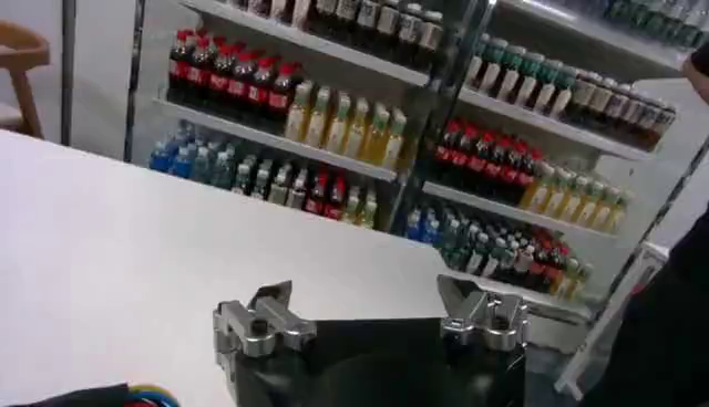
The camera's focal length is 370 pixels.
- Along the viewing direction, how far away is the point at [255, 116]?
- 4.4 feet
- Looking at this photo, what's the depth of the point at [234, 53]?
- 4.1 feet
- Checking: how far is the point at [324, 192] from my camera right now?
- 4.6 feet
- Measure the straight-line distance from the point at [234, 53] to the point at [324, 192].
- 1.9 feet
- Between the point at [338, 211] and the point at [403, 177], what's the distance?
- 1.0 feet
- Estimate the distance that separates the point at [247, 131] and the point at [255, 116].
- 0.3 feet
